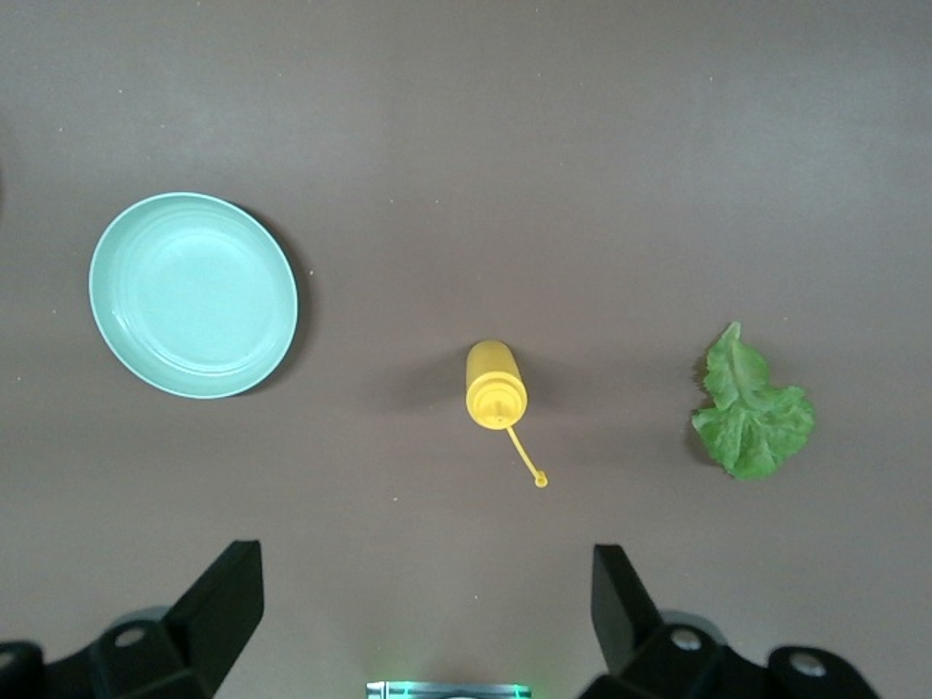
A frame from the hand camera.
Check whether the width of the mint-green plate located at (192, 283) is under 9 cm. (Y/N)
N.
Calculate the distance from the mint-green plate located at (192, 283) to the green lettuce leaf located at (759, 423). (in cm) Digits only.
59
